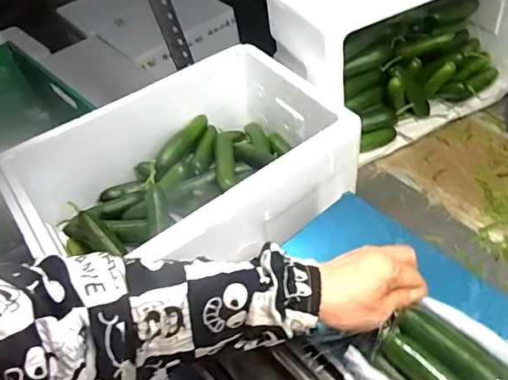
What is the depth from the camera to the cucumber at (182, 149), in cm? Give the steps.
Edges: (154, 169), (207, 119)
Physical size across the view ≈ 11.9 cm
Size in pixels = √((207 - 154)² + (169 - 119)²) = 73 px
Focal length ≈ 480 px
Depth = focal length × physical size / size in pixels = 480 × 11.9 / 73 = 78.2 cm
